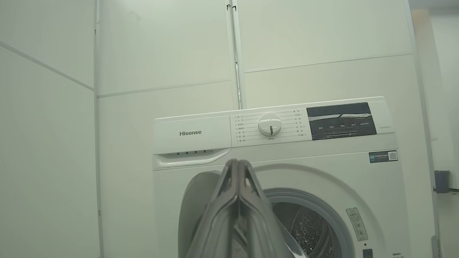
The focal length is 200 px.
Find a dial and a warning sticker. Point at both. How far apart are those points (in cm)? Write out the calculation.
Dial: pixel (270, 123), depth ≈ 42.9 cm
Warning sticker: pixel (355, 218), depth ≈ 43.0 cm
Difference in the image plane ≈ 27.4 cm
Depth difference = 43.0 - 42.9 = 0.1 cm
Straight-line distance = sqrt(difference in the image plane^2 + depth difference^2) = sqrt(27.4^2 + 0.1^2) = 27.4 cm
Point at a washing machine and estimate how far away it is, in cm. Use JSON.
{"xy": [318, 147], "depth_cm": 41.9}
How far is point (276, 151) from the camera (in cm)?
42.6
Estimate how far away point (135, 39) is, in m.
1.04
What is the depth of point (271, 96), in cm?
95.7
